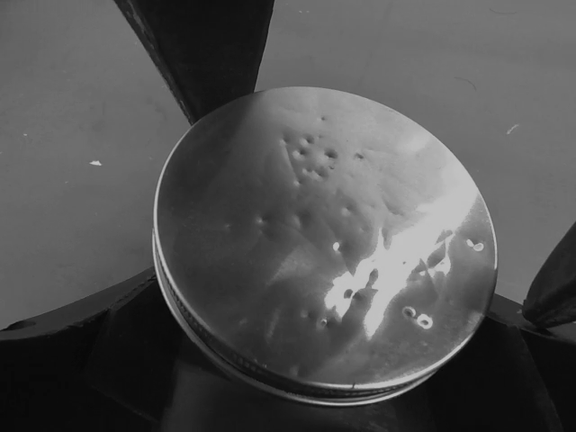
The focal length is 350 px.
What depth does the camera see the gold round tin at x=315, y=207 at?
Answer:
The depth is 80mm.
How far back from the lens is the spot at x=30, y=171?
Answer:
Around 183mm.
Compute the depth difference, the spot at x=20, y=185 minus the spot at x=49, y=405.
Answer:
112mm.
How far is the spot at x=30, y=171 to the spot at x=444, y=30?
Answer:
It comes to 274mm.
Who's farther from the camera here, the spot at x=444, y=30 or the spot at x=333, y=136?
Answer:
The spot at x=444, y=30 is farther.
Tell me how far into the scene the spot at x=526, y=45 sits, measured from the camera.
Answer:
About 233mm.
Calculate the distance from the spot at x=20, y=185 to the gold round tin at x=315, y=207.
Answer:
About 175mm apart.
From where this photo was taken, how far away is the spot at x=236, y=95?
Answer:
It's about 104mm away.
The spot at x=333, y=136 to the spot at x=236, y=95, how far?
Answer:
About 33mm.
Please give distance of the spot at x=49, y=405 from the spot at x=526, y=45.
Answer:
They're about 304mm apart.
